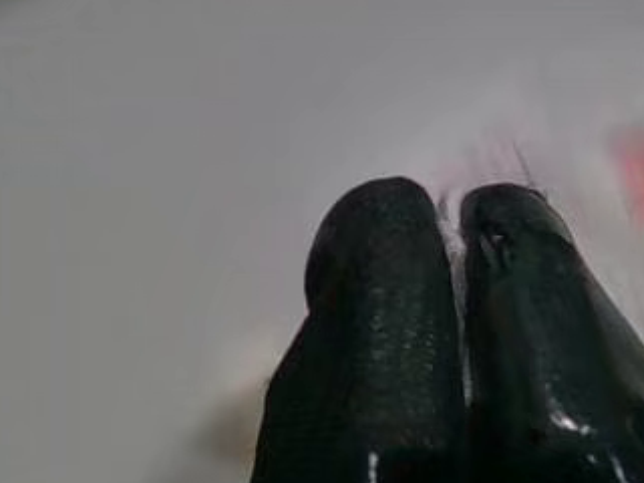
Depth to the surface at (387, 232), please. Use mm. 77
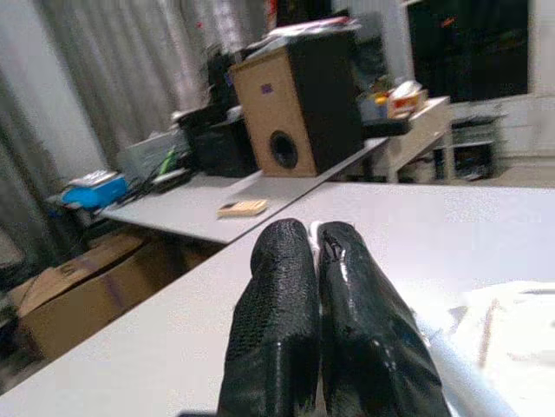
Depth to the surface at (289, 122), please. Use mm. 883
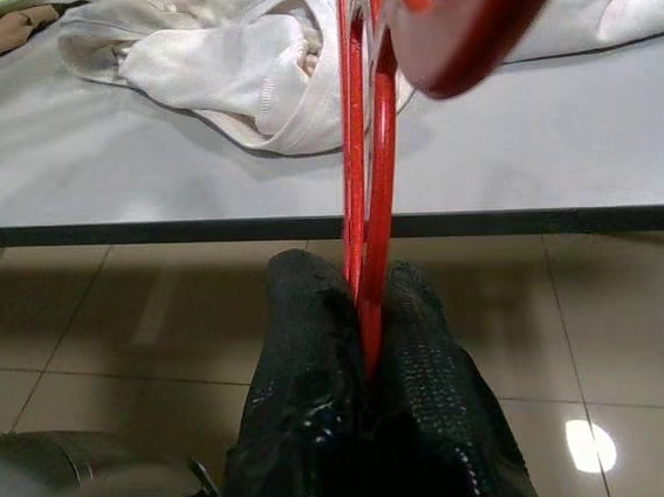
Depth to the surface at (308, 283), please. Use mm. 73
